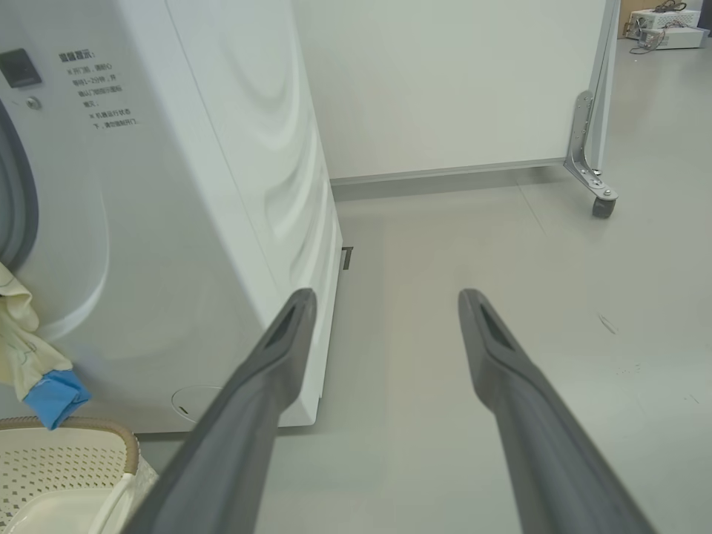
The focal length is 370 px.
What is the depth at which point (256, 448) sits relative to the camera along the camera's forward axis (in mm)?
67

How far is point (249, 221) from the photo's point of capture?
337mm

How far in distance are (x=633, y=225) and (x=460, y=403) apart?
23.44 inches

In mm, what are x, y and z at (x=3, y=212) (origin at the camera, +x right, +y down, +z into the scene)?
(-276, -43, 293)

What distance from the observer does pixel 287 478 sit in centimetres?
43.8

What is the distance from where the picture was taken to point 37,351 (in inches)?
14.07

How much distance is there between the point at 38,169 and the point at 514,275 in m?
0.676

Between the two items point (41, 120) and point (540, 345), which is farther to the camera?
point (540, 345)

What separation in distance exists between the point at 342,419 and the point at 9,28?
0.481 meters

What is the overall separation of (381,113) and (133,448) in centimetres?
78.6

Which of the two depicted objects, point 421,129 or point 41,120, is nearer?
point 41,120

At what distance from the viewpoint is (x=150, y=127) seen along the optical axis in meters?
0.237

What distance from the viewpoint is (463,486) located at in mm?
394

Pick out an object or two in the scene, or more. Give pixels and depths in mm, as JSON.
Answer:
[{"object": "smooth grey floor", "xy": [677, 260], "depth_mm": 645}, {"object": "white partition panel", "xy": [447, 82], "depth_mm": 820}, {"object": "caster wheel", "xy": [598, 208], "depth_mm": 792}]

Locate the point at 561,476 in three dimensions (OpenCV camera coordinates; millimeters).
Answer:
(35, 35, 57)

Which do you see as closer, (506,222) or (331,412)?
(331,412)

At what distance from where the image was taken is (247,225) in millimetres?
332

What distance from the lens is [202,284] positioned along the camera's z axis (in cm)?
31.2
